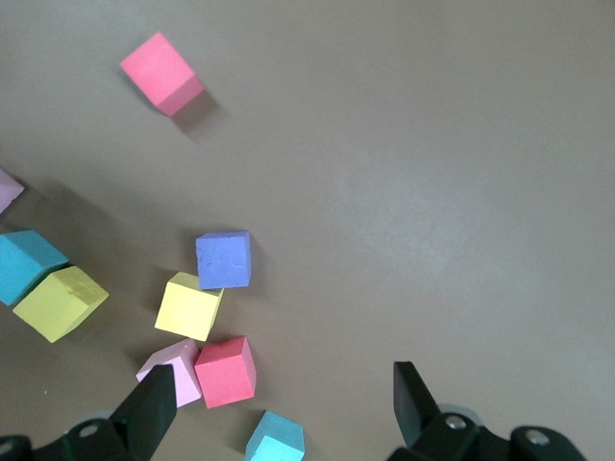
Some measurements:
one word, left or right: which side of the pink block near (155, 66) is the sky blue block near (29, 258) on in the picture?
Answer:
left
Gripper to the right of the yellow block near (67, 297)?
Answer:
yes
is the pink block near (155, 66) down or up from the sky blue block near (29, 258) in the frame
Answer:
up
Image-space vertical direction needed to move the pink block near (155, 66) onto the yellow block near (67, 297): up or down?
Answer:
down
